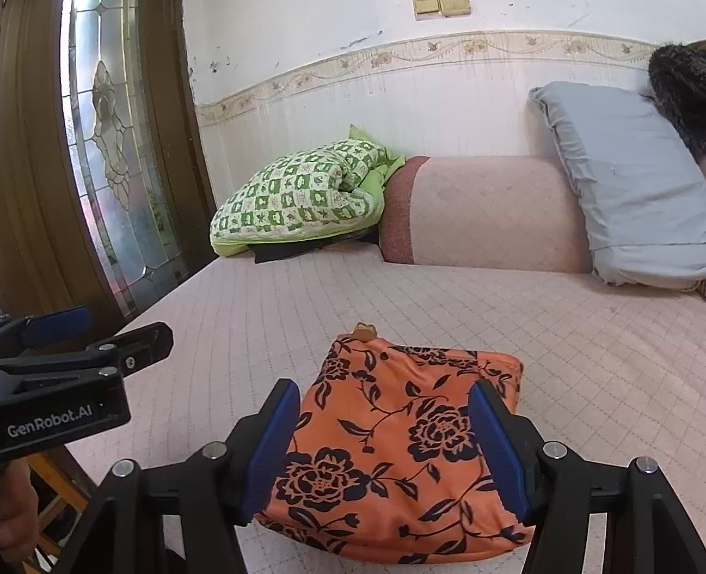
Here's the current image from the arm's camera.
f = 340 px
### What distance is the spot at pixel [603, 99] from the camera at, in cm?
56.1 cm.

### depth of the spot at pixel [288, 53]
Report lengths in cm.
102.4 cm.

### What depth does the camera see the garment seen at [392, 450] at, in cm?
28.9 cm.

